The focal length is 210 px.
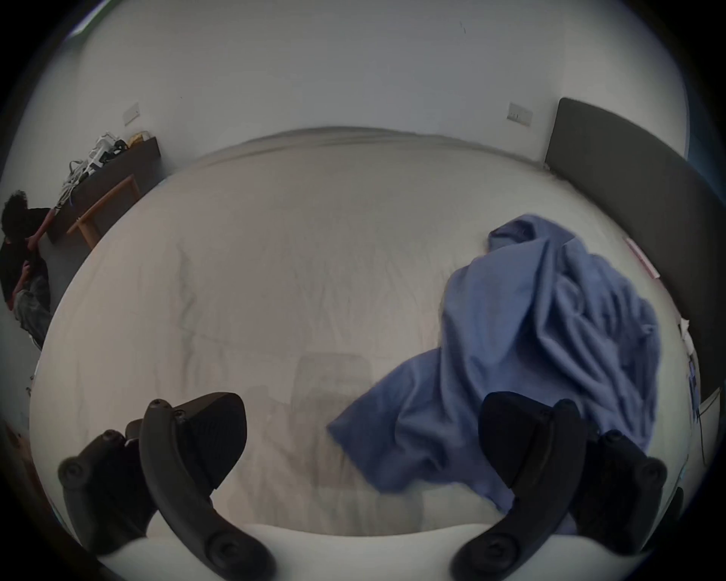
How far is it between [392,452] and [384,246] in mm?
192

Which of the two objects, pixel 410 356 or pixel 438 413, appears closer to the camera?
pixel 438 413

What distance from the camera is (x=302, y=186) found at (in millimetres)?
345

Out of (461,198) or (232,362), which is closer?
(232,362)

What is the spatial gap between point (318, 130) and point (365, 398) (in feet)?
3.432

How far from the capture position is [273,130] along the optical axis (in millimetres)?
784

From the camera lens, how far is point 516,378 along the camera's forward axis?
120 mm

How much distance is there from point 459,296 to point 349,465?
0.139 meters

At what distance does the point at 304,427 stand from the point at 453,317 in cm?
12.4

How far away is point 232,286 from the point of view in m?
0.188

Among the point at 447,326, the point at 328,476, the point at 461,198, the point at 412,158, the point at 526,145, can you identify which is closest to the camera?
the point at 328,476

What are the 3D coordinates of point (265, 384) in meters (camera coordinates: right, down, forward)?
(-0.067, 0.064, 0.129)

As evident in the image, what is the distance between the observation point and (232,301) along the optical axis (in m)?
0.176

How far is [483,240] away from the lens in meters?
0.246

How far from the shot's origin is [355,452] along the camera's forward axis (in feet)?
0.333

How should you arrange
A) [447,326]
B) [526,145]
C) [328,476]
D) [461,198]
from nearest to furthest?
[328,476] → [447,326] → [461,198] → [526,145]

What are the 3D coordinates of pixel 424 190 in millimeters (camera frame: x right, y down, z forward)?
(106, -175, 338)

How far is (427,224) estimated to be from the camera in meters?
0.262

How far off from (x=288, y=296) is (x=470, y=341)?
14.9cm

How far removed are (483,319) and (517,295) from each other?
3.8cm

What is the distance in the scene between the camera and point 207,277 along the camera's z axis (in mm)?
196

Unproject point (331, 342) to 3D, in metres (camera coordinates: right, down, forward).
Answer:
(-0.023, 0.037, 0.153)

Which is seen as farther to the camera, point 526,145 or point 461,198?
point 526,145
